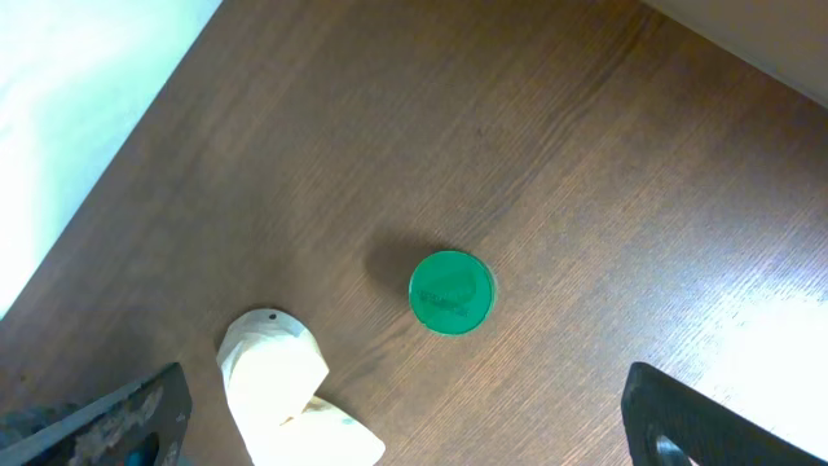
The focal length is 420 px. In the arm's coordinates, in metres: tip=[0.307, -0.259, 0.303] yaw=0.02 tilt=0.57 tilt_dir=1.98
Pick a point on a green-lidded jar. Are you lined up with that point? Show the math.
Green-lidded jar: at (453, 286)
Where the gripper would land: (485, 305)
Error right in the picture ≈ -0.024 m
Error up in the picture ≈ 0.013 m
Picture right, in the arm's axes = (cos(yaw), sin(yaw)) = (cos(0.02), sin(0.02)) = (1.000, 0.020)
Picture up, in the arm's axes = (-sin(yaw), cos(yaw)) = (-0.020, 1.000)
Move = error right × picture right + error up × picture up = -0.024 × (1.000, 0.020) + 0.013 × (-0.020, 1.000) = (-0.024, 0.013) m
New position = tip + move = (0.307, -0.259) + (-0.024, 0.013) = (0.283, -0.246) m
Distance to move = √((-0.024)² + 0.013²) = 0.027 m
Lined up (within 0.02 m)? 0.027 ≥ 0.02, so no
